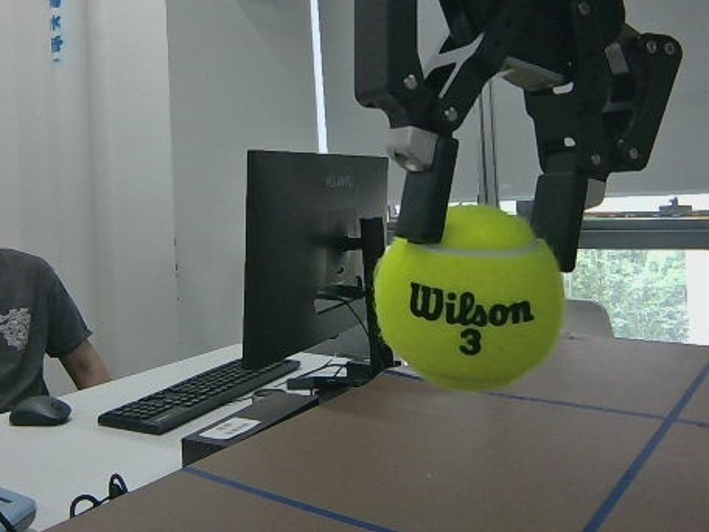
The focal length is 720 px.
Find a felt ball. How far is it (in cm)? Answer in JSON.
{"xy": [470, 307], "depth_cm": 24.1}
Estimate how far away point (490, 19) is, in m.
0.246
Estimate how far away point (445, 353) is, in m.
0.246
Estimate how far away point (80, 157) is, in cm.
247.6
